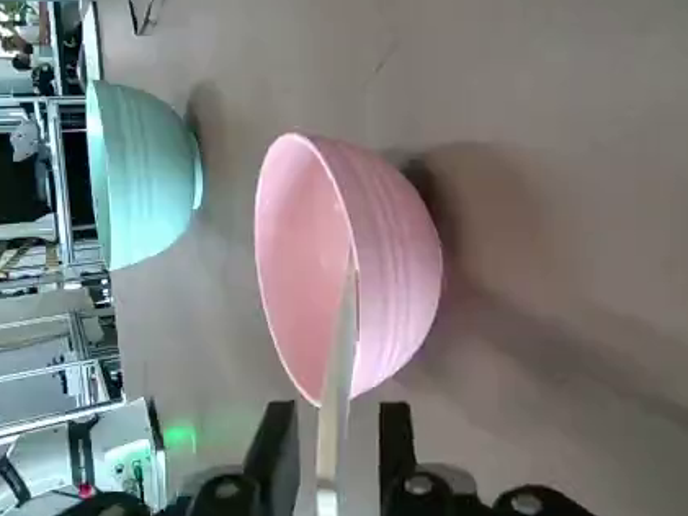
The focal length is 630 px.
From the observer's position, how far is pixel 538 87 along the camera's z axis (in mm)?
210

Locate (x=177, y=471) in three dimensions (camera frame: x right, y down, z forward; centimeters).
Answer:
(-27.7, 35.4, 109.9)

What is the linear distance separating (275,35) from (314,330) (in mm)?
220

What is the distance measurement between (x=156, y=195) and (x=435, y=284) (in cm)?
41.6

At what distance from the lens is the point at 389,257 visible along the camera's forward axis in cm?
23.4

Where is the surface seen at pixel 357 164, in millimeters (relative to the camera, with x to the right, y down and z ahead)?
(5, -37, 248)

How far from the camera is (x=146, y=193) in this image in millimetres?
598

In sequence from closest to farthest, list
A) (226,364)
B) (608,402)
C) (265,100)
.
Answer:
(608,402), (265,100), (226,364)

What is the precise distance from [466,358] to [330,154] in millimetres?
105

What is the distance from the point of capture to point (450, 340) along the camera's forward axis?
28.2cm

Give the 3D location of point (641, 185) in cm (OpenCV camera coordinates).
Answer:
(8.6, -2.1, 17.8)

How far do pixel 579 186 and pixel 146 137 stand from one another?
48.7cm

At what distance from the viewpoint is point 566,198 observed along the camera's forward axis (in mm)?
206

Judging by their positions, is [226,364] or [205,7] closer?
[205,7]

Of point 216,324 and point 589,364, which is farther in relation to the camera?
point 216,324

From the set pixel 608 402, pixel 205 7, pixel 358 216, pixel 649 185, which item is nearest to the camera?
pixel 649 185

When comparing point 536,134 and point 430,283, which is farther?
point 430,283

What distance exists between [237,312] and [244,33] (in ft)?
0.849

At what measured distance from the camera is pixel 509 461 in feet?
0.837

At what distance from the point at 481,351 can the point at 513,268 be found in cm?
4.4

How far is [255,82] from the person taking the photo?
47.9cm

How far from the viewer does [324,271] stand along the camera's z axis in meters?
0.329

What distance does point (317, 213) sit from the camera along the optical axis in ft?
1.058
